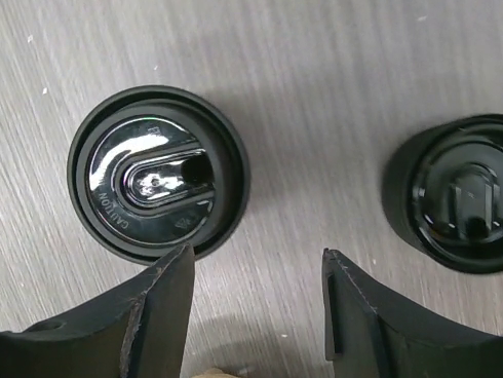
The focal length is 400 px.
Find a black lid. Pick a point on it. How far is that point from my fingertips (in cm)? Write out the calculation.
Where the fingertips would meet: pixel (256, 257), depth ≈ 14.9 cm
Black lid: pixel (490, 184), depth ≈ 23.7 cm
Forward = object depth - fingertip depth = 23.7 - 14.9 = 8.8 cm
Right of the fingertips ≈ 13.7 cm
Down from the fingertips ≈ -3.3 cm
Distance = √(forward² + right² + down²) = √(8.8² + 13.7² + (-3.3)²) = 16.6 cm
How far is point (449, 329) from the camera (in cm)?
7.4
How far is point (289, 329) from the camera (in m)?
0.317
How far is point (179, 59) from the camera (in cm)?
27.4
